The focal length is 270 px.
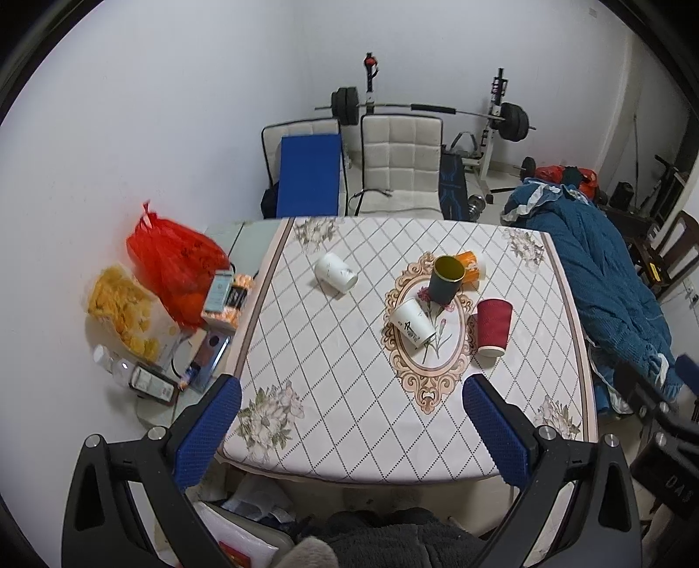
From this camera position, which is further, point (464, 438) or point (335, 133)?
point (335, 133)

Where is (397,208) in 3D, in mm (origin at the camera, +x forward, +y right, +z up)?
(1261, 228, 436)

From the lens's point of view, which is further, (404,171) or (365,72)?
(365,72)

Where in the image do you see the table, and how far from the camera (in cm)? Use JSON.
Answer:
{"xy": [350, 415], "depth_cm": 48.9}

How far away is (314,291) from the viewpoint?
65.5 centimetres

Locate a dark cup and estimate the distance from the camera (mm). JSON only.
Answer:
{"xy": [447, 280], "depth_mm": 521}

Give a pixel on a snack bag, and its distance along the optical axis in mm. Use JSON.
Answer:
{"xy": [122, 310], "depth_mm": 419}

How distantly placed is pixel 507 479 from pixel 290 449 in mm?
484

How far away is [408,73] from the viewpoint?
1.512 m

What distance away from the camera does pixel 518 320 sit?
0.566 m

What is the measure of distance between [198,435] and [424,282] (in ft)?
2.043

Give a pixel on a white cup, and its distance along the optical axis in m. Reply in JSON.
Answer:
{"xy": [411, 322], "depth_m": 0.526}

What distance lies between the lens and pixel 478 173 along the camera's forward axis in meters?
2.041

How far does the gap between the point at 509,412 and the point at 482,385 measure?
2.0cm

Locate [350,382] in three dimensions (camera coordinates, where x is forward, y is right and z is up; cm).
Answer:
(52.7, -0.1, -17.4)

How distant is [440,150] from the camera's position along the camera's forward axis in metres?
1.124

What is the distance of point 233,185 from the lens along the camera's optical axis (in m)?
0.977

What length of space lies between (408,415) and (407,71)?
224.7 centimetres

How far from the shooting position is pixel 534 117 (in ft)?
5.146

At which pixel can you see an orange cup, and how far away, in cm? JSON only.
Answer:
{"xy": [470, 265], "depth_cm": 58.2}

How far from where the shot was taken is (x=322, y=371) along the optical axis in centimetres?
54.3

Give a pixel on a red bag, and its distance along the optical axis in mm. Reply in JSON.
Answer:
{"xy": [171, 258], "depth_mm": 536}

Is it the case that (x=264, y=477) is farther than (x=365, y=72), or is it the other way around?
(x=365, y=72)
